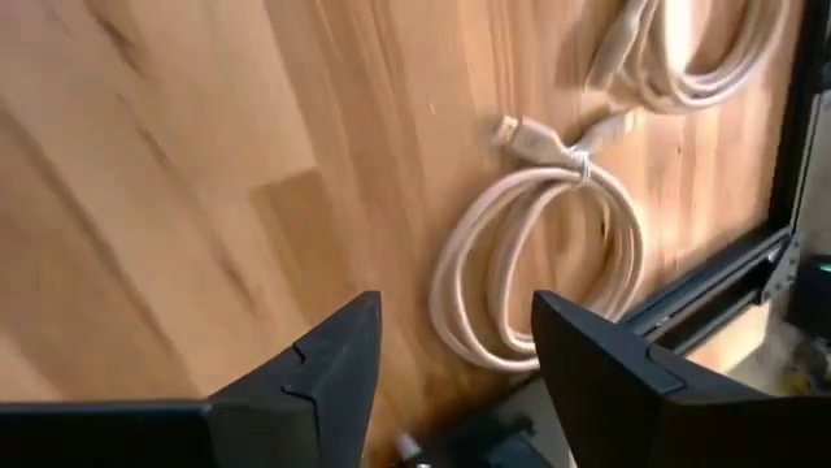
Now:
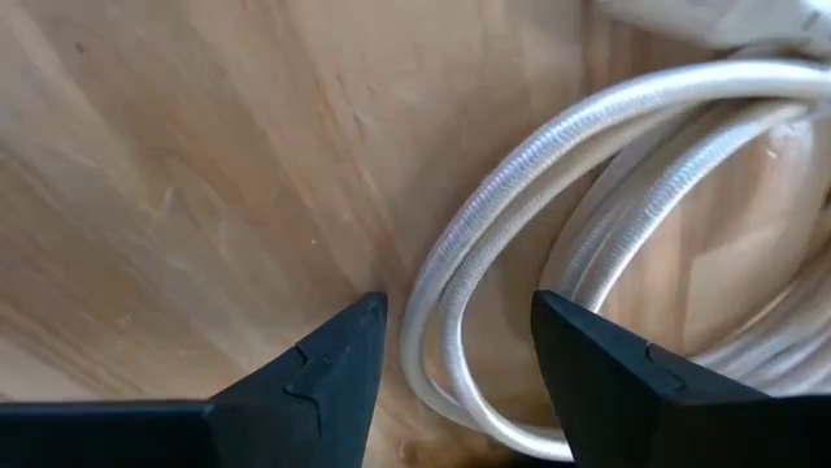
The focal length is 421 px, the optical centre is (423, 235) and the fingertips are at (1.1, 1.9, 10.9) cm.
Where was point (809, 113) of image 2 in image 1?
[573, 186]
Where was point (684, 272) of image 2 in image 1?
[551, 263]
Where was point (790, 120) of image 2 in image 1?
[566, 189]
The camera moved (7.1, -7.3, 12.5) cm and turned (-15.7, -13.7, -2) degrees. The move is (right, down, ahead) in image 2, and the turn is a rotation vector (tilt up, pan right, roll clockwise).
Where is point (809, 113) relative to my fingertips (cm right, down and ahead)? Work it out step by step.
Match in image 1: (573, 186)
Lens distortion: small
With the camera's turn undone = (573, 186) rotated by (15.7, 13.7, 2) degrees = (723, 55)
Parallax in x = 723 - 809 = -86 px
Pixels from centre = 723 - 423 = 300 px
Depth = (focal length * move right - pixels from centre * move ahead) / parallax = (421 * 7.1 - 300 * 12.5) / (-86) = (2989.1 - 3750) / (-86) = -760.9 / (-86) = 8.8 cm
Right of the camera = (x - centre x) * depth / focal length = (809 - 423) * 8.8 / 421 = 8.1 cm
Down from the camera = (y - centre y) * depth / focal length = (113 - 235) * 8.8 / 421 = -2.6 cm
From the fingertips = (right, down, depth) - fingertips = (8.1, -2.6, 8.8) - (1.1, 1.9, 10.9) = (7.0, -4.5, -2.1) cm
If I closed now, would that point be between the fingertips? no
